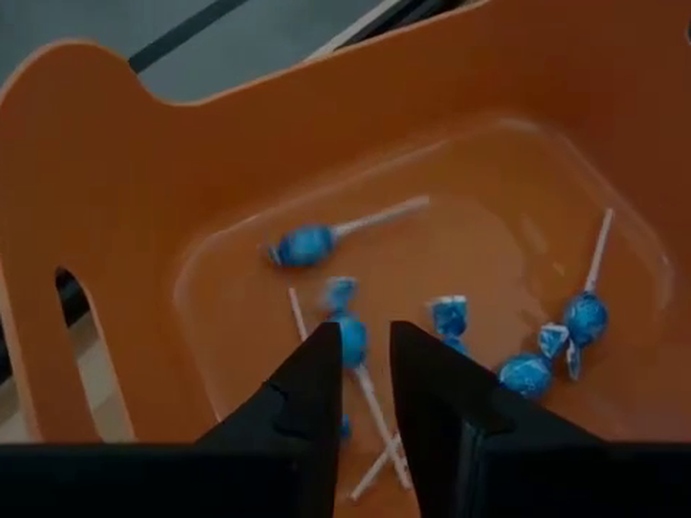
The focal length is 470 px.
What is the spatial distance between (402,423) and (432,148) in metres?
0.21

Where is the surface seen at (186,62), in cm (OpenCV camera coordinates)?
(-48.2, -59.4, 137.9)

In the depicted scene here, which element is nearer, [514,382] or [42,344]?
[42,344]

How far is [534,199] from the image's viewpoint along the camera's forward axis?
0.26 m

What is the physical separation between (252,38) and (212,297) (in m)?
1.42

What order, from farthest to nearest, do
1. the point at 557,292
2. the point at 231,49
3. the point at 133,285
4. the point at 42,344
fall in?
the point at 231,49, the point at 557,292, the point at 133,285, the point at 42,344

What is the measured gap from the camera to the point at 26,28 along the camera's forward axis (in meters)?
1.40

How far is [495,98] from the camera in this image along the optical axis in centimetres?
27.1

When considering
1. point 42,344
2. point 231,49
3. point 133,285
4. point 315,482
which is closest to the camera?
point 315,482

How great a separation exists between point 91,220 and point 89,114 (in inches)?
1.56

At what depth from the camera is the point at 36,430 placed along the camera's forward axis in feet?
0.33

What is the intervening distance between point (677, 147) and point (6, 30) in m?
1.82

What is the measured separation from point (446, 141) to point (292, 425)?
0.24 m

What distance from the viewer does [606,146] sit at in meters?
0.26

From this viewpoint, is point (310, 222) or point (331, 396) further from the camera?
point (310, 222)

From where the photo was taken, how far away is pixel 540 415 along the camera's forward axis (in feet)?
0.21

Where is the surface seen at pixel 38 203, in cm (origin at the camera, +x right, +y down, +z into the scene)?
(-10.0, -1.8, 14.5)

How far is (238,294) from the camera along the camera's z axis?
0.747ft

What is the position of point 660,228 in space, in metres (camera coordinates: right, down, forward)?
(0.163, -0.016, 0.250)

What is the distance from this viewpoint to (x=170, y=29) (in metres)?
1.43

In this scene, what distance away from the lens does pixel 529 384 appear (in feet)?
0.68

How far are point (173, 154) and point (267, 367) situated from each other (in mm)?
105

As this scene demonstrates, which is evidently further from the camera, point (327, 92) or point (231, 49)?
point (231, 49)
